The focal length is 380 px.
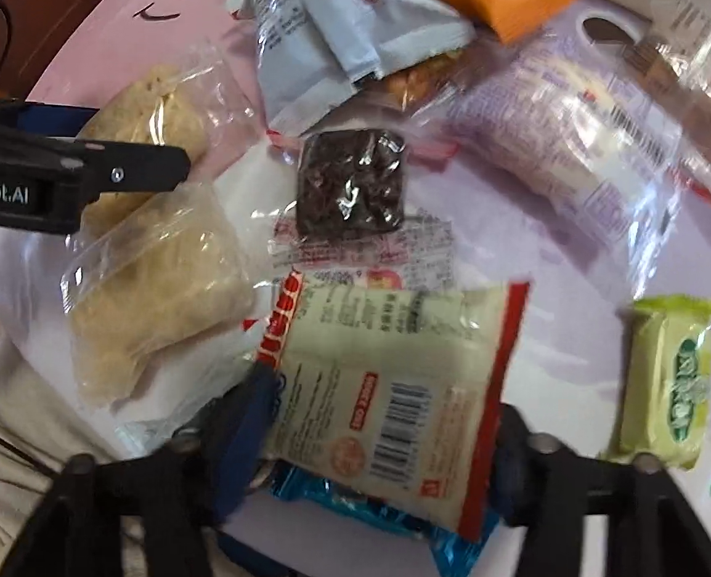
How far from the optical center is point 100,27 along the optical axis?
0.22m

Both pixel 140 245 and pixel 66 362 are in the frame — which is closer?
pixel 140 245

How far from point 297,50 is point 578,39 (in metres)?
0.15

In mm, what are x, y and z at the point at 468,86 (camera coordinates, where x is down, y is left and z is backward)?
(-75, -42, -121)

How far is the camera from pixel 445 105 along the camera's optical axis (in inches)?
5.09

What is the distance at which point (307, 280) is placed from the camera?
13.2 cm

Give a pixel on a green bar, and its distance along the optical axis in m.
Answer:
[670,383], 0.097 m

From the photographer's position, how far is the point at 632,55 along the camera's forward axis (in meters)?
0.11

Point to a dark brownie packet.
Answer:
[352, 183]

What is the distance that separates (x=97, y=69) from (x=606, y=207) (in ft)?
1.08

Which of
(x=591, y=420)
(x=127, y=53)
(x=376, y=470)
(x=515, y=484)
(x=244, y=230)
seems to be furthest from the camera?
(x=127, y=53)

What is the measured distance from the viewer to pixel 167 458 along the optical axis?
2.77 inches

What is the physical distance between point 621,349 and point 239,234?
0.522 feet

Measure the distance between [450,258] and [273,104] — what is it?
9.5 cm

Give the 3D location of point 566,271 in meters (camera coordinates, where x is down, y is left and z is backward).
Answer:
(-0.006, -0.080, -0.126)

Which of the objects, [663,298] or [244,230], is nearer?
[663,298]

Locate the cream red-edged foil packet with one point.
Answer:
[392,390]

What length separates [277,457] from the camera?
10.6cm

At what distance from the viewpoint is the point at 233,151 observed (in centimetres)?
15.8

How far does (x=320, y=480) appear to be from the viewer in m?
0.11

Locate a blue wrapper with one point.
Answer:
(392, 516)
